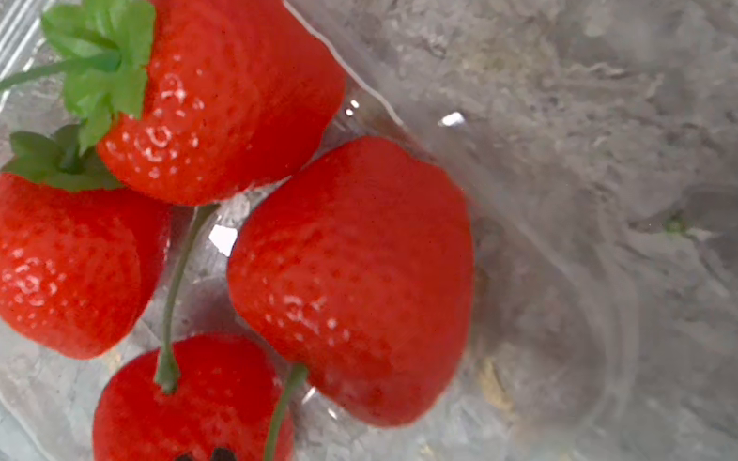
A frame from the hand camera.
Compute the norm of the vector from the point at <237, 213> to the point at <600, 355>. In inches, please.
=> distance from the point at <237, 213> to the point at <600, 355> is roughly 2.8 in
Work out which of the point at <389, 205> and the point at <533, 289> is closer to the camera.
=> In the comparison between the point at <389, 205> and the point at <533, 289>, the closer to the camera is the point at <389, 205>.
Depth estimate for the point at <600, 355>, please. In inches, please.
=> The point at <600, 355> has a depth from the camera of 5.3 in.
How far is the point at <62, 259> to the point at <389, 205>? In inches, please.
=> The distance separating the point at <62, 259> and the point at <389, 205> is roughly 2.2 in.
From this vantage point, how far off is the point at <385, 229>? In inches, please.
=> From where the picture was taken, the point at <385, 229> is about 4.0 in away.
